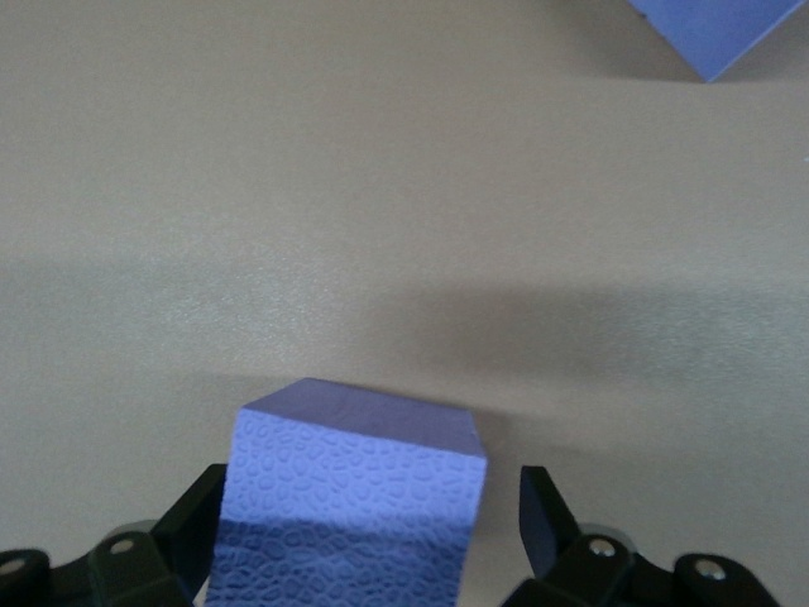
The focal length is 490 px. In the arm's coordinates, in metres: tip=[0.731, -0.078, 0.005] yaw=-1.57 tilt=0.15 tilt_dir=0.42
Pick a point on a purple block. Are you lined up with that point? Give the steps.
Purple block: pixel (348, 512)
Spot straight below the gripper: (377, 494)
Error right in the picture: about 0.000 m
Error up in the picture: about 0.013 m (measured parallel to the ground, though from here the point appears below the landing spot)
Picture right, in the arm's axes = (cos(yaw), sin(yaw)) = (cos(-1.57), sin(-1.57)) = (0.001, -1.000)
Picture up, in the arm's axes = (-sin(yaw), cos(yaw)) = (1.000, 0.001)
Move = error right * picture right + error up * picture up = 0.000 * (0.001, -1.000) + 0.013 * (1.000, 0.001) = (0.013, 0.000) m
Goal = tip + move = (0.731, -0.078) + (0.013, 0.000) = (0.744, -0.078) m
Distance to move = sqrt(0.013^2 + 0.000^2) = 0.013 m
Lined up (within 0.02 m)? 0.013 < 0.02, so yes
